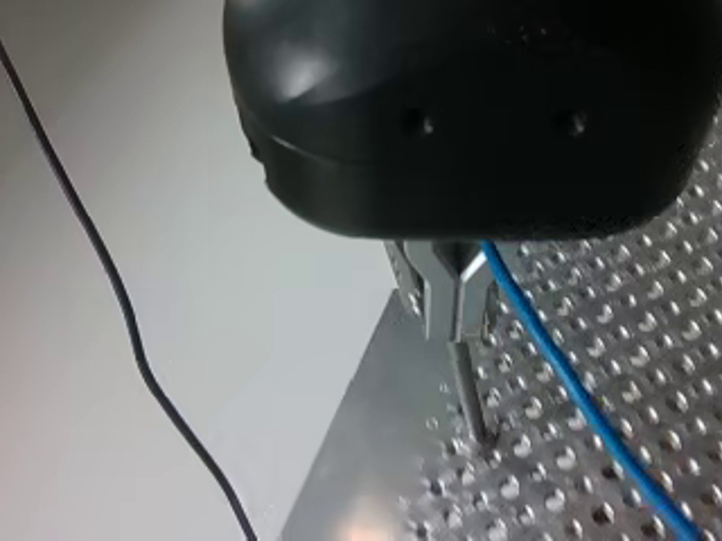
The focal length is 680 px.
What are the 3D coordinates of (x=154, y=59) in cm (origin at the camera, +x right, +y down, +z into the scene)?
(-17.2, -17.6, 59.3)

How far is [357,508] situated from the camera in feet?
1.014

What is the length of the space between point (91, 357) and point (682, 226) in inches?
13.35

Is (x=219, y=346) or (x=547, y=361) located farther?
(x=219, y=346)

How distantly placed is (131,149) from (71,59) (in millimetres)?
156

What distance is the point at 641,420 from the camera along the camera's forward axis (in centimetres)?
30.0

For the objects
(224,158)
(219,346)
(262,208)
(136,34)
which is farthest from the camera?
(136,34)

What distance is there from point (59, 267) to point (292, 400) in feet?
0.666

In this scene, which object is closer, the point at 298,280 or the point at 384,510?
the point at 384,510

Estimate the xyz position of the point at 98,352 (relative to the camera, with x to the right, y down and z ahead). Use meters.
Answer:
(-0.152, 0.048, 0.409)

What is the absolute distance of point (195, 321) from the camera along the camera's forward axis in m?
0.404

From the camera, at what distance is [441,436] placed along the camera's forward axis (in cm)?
32.0

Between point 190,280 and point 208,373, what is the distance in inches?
2.78

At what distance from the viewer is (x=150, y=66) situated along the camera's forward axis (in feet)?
1.926

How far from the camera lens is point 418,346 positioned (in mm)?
353

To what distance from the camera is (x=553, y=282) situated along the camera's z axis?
1.168ft

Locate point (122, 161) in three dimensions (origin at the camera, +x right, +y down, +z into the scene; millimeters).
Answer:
(-172, -79, 515)

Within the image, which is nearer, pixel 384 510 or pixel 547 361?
pixel 384 510

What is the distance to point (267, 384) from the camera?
36.6 cm

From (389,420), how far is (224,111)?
29.9cm

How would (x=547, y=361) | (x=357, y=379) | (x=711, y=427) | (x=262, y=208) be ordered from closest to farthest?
(x=711, y=427) < (x=547, y=361) < (x=357, y=379) < (x=262, y=208)

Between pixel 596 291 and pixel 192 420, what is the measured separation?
22.0 cm

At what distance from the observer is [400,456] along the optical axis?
31.9 cm
